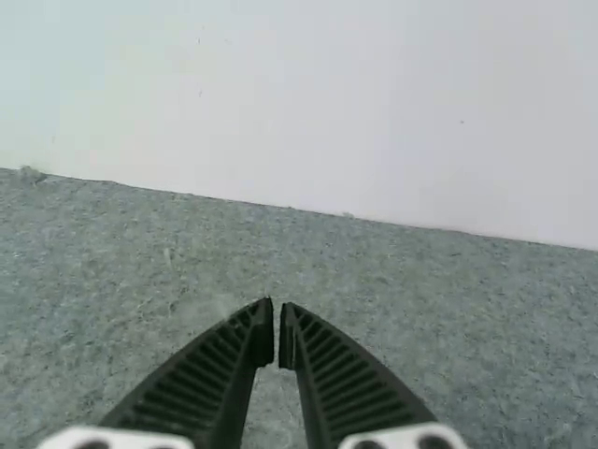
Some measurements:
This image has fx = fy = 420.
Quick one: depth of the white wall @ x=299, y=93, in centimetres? I'd estimate 45.5 centimetres.
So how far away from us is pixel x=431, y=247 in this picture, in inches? Approximately 19.2 inches.
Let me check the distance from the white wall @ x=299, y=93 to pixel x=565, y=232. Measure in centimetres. About 34.6 centimetres apart.
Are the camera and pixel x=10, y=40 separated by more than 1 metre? no
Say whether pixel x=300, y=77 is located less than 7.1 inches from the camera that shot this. no
